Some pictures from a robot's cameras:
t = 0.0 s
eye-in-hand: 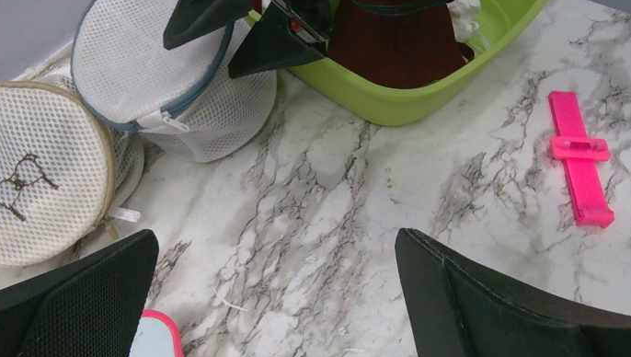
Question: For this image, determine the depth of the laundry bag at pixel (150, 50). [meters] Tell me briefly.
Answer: Its depth is about 0.347m.

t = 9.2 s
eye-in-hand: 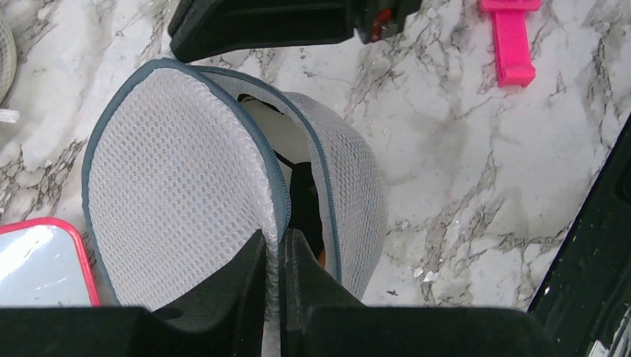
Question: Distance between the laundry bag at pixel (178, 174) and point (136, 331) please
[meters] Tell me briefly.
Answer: roughly 0.142m

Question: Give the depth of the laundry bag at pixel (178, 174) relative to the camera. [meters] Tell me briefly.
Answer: Maybe 0.166m.

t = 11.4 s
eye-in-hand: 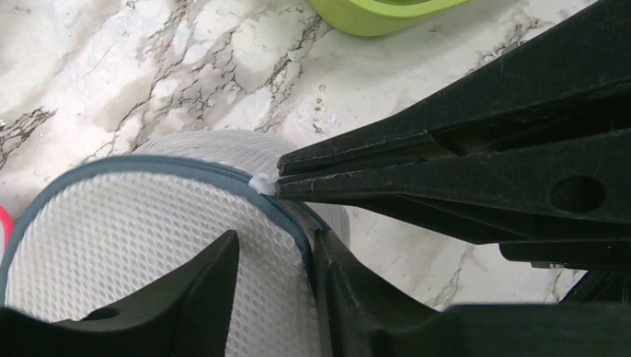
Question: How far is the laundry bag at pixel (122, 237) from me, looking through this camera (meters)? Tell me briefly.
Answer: The depth is 0.148m.

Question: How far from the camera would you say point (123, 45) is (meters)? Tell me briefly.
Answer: Roughly 0.304m from the viewpoint.

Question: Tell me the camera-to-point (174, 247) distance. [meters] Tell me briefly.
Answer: Somewhere near 0.143m.

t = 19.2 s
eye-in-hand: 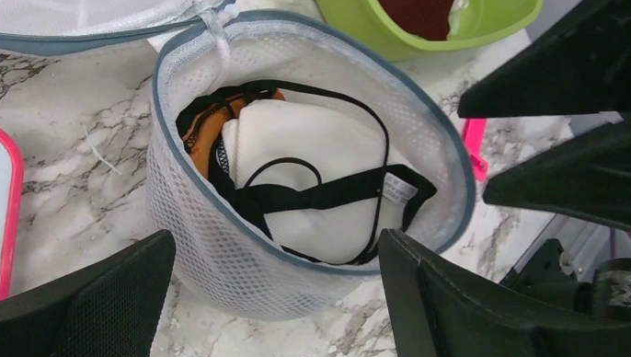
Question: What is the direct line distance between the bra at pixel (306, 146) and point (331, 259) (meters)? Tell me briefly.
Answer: Estimated: 0.076m.

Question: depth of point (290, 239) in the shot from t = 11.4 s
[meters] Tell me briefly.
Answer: I'd estimate 0.136m.

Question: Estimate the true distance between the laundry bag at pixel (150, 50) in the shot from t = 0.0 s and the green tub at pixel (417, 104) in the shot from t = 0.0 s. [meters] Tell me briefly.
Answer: 0.245m

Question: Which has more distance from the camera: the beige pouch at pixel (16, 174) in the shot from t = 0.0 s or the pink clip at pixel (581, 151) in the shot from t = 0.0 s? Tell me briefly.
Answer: The pink clip.

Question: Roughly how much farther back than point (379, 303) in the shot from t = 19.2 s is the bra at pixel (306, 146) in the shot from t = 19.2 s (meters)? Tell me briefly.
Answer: Depth difference is 0.155m.

